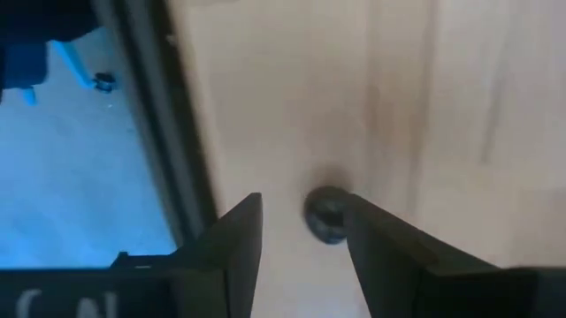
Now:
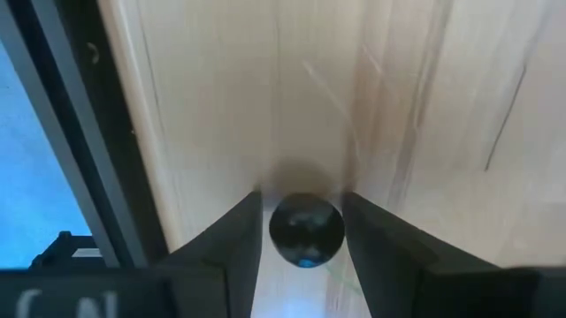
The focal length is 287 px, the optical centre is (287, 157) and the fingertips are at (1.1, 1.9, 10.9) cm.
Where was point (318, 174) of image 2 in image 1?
[345, 173]
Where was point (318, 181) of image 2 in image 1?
[345, 179]
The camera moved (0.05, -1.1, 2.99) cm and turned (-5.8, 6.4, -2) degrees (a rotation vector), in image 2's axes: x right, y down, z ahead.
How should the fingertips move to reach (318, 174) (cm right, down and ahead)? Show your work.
In image 1: (345, 173)
Lens distortion: small
With the camera's turn undone = (345, 173) rotated by (5.8, -6.4, 2) degrees = (312, 145)
Shift in y = 145 − 174 = -29 px
Pixels from centre = 145 − 157 = -12 px
Depth = (focal length × move down − pixels from centre × move ahead) ÷ shift = (287 × (-1.1) − (-12) × 2.99) ÷ (-29) = (-315.7 − (-35.88)) ÷ (-29) = -279.82 ÷ (-29) = 9.6 cm
Right of the camera = (x − centre x) × depth ÷ focal length = (318 − 287) × 9.6 ÷ 287 = 1.0 cm
Down from the camera = (y − centre y) × depth ÷ focal length = (174 − 157) × 9.6 ÷ 287 = 0.6 cm
From the fingertips = (right, down, depth) − fingertips = (1.0, 0.6, 9.6) − (1.1, 1.9, 10.9) = (-0.1, -1.3, -1.3) cm
Would the fingertips close on that exact spot? maybe
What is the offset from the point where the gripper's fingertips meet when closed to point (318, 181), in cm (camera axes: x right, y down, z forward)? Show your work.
In image 1: (345, 179)
Lens distortion: small
With the camera's turn undone = (345, 179) rotated by (5.8, -6.4, 2) degrees = (312, 151)
Shift in y = 151 − 181 = -30 px
Pixels from centre = 151 − 157 = -6 px
Depth = (focal length × move down − pixels from centre × move ahead) ÷ shift = (287 × (-1.1) − (-6) × 2.99) ÷ (-30) = (-315.7 − (-17.94)) ÷ (-30) = -297.76 ÷ (-30) = 9.9 cm
Right of the camera = (x − centre x) × depth ÷ focal length = (318 − 287) × 9.9 ÷ 287 = 1.1 cm
Down from the camera = (y − centre y) × depth ÷ focal length = (181 − 157) × 9.9 ÷ 287 = 0.8 cm
From the fingertips = (right, down, depth) − fingertips = (1.1, 0.8, 9.9) − (1.1, 1.9, 10.9) = (0.0, -1.1, -1.0) cm
Would the fingertips close on that exact spot? maybe
